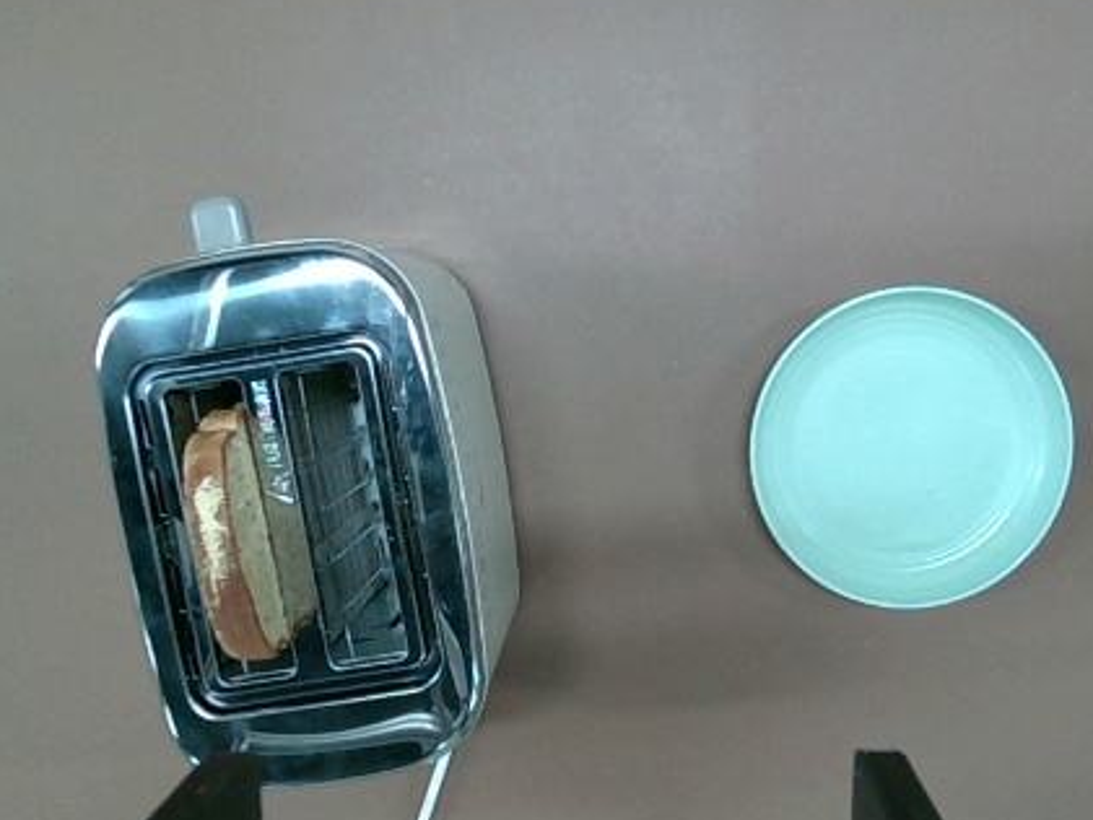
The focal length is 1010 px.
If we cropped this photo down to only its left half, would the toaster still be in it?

yes

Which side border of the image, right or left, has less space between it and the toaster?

left

